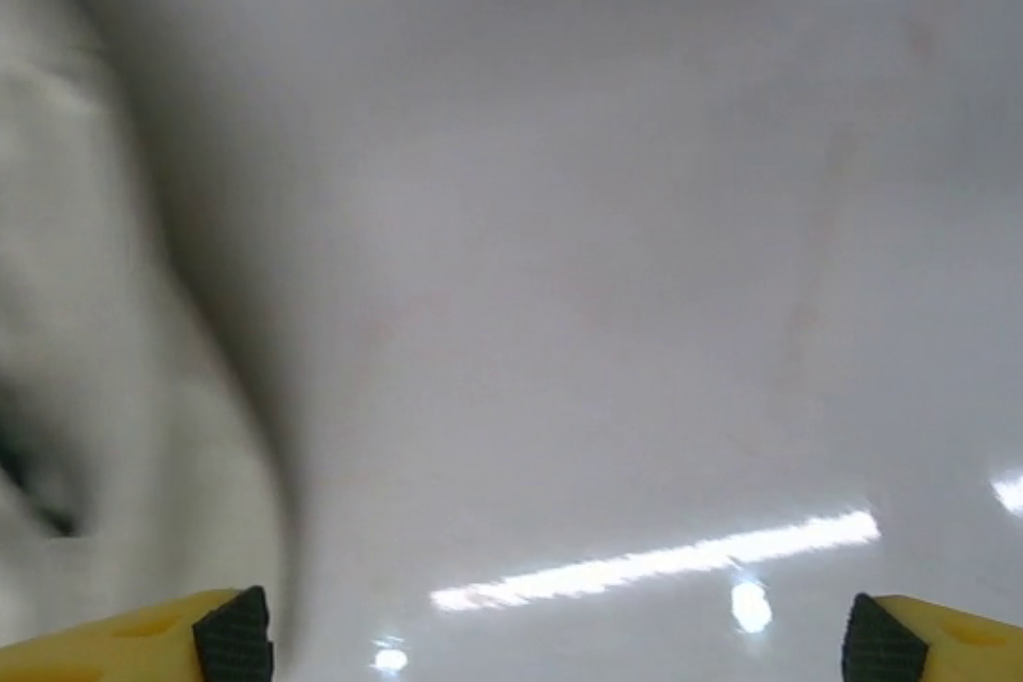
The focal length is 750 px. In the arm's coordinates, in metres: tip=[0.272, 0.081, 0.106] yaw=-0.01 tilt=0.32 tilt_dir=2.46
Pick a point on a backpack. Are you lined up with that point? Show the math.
Backpack: pixel (59, 381)
Going straight down, the gripper lands at: (651, 411)
Offset right in the image ≈ -0.129 m
Offset up in the image ≈ 0.009 m
Image right, in the arm's axes = (cos(yaw), sin(yaw)) = (cos(-0.01), sin(-0.01)) = (1.000, -0.010)
Image up, in the arm's axes = (-sin(yaw), cos(yaw)) = (0.010, 1.000)
Move = offset right · image right + offset up · image up = -0.129 · (1.000, -0.010) + 0.009 · (0.010, 1.000) = (-0.129, 0.010) m
Goal = tip + move = (0.272, 0.081) + (-0.129, 0.010) = (0.143, 0.091) m
Distance to move = √((-0.129)² + 0.010²) = 0.129 m
Lined up (within 0.02 m)? 0.129 ≥ 0.02, so no
